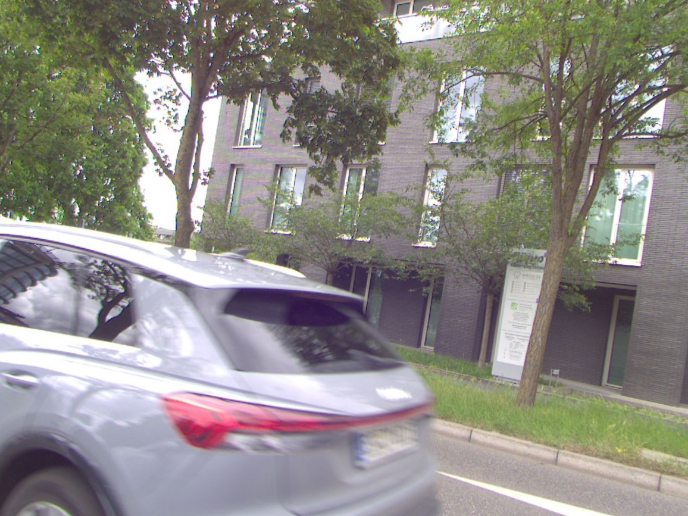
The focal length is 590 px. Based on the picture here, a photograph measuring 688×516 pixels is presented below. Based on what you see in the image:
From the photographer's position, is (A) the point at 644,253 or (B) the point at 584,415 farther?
(A) the point at 644,253

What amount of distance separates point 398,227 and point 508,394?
7.83 meters

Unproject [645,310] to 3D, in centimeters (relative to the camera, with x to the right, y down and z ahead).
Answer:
(808, 137, 1572)

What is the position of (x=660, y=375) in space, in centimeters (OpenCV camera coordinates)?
(830, 296, 1527)

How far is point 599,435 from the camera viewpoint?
23.1 feet

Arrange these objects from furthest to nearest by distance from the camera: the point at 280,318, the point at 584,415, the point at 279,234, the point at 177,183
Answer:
the point at 279,234
the point at 177,183
the point at 584,415
the point at 280,318

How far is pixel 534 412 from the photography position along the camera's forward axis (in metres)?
7.74

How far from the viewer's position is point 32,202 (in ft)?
104

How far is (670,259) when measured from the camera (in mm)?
15582

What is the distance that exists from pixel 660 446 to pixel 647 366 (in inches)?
363

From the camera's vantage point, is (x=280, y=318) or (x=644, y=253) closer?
(x=280, y=318)

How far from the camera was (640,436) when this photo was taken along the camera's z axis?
6.87m

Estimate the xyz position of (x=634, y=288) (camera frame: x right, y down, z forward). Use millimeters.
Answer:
(8440, 876, 17047)

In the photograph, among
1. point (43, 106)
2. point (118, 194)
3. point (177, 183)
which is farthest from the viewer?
point (118, 194)

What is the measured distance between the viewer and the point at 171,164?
40.7ft

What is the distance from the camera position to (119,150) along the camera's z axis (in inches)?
1364

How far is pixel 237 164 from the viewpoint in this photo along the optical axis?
25.8 meters

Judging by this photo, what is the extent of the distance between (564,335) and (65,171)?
1221 inches

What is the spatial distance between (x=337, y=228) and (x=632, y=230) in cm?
856

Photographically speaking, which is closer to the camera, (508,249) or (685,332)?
(508,249)

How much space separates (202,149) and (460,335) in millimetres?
9895

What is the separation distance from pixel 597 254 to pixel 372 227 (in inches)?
253

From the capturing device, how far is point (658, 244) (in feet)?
51.8
